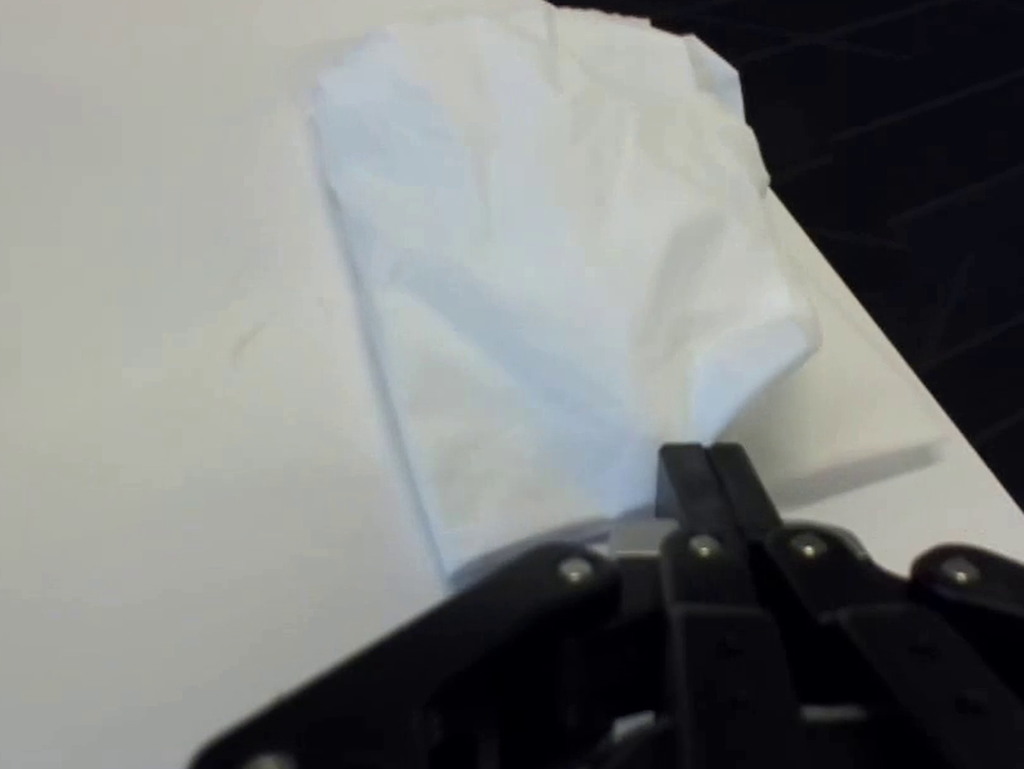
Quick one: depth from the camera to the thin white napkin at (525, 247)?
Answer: 7.1 in.
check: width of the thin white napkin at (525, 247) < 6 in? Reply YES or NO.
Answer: YES.
